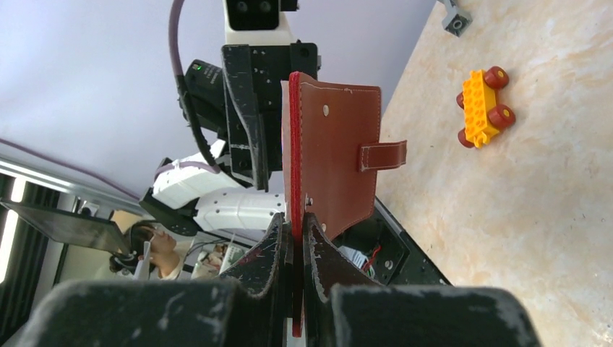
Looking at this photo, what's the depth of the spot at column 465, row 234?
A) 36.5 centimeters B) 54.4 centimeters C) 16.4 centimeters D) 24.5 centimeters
A
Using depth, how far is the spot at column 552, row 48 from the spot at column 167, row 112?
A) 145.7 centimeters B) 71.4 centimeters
B
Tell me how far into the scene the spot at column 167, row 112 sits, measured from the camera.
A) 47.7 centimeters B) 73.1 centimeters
B
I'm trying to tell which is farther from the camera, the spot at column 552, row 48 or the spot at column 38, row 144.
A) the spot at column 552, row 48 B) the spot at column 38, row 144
B
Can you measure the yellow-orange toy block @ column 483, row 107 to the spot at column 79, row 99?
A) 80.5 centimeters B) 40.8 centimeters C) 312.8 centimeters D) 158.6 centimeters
A
